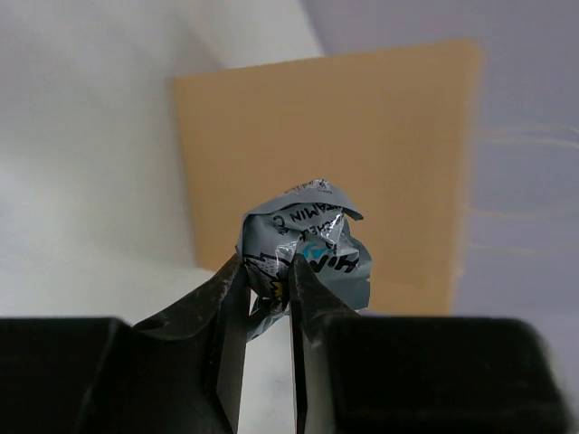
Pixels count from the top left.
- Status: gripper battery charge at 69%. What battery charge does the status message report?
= The status message reports a gripper battery charge of 69%.
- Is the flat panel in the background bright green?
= No, the flat panel in the background is tan.
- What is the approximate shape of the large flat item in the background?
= Roughly rectangular
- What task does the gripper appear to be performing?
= Holding a crumpled wrapper
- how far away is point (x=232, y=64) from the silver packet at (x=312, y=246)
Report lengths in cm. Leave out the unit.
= 38.6
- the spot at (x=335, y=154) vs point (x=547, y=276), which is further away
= point (x=547, y=276)
